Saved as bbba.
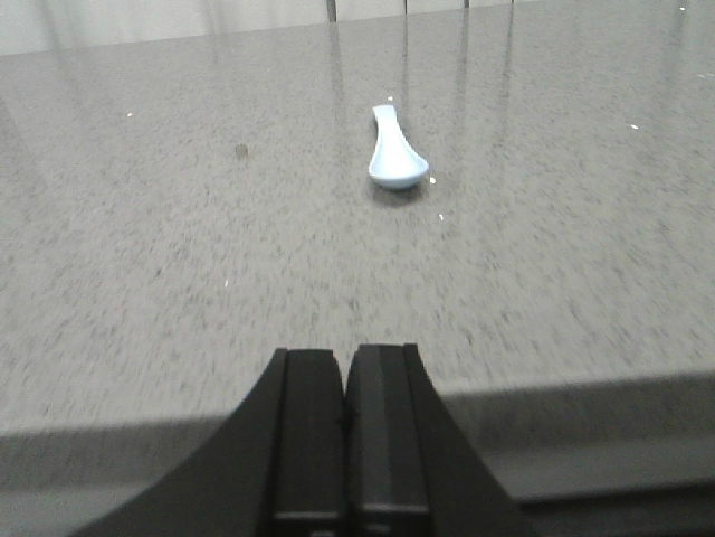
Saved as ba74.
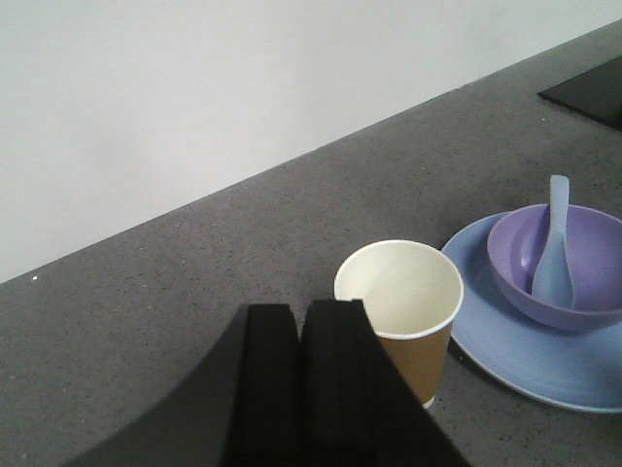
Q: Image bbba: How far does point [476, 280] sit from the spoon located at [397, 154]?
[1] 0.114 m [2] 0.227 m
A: 1
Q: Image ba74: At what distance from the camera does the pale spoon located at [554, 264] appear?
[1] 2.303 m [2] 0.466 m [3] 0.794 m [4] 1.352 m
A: 2
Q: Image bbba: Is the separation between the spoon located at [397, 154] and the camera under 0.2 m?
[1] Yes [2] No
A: 2
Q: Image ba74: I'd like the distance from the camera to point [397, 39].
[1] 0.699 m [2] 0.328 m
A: 1
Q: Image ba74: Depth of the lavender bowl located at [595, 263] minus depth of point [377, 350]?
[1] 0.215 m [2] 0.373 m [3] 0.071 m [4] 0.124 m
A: 2
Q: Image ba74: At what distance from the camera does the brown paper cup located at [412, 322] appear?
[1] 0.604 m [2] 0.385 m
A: 2
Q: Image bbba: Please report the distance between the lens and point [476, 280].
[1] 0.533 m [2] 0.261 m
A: 2
